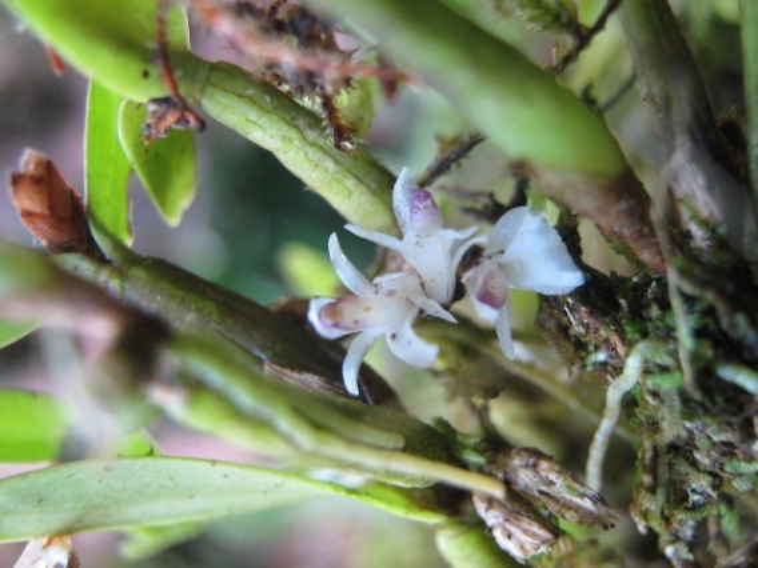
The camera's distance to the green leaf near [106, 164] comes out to 8.9 centimetres.
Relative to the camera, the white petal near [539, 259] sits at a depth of 7.6 centimetres.
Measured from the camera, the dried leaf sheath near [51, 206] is 8.1 centimetres away.
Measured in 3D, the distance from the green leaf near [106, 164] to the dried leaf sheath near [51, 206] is 0.9 centimetres.
